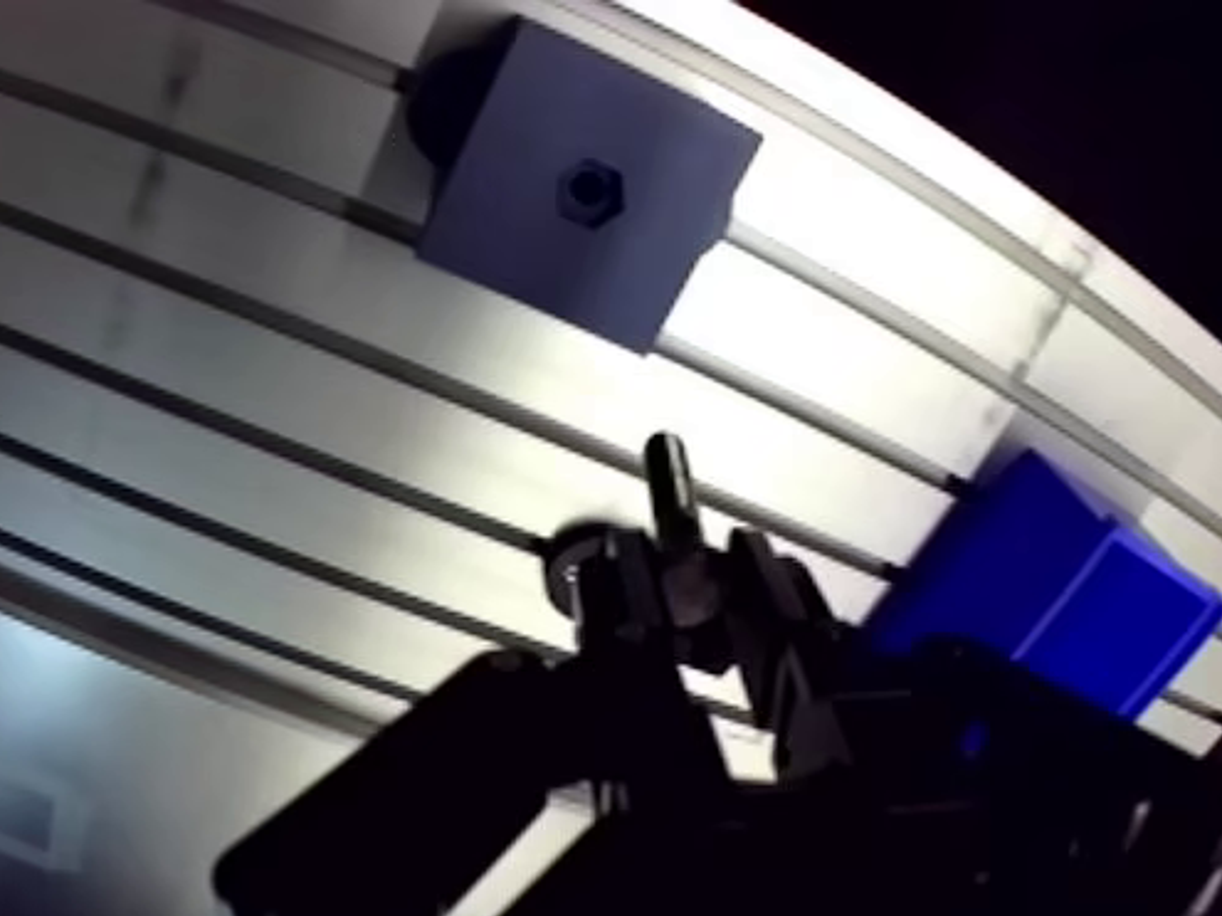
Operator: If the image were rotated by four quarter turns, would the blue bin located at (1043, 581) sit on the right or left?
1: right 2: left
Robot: 1
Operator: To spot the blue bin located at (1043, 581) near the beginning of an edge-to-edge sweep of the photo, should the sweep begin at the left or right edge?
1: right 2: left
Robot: 1
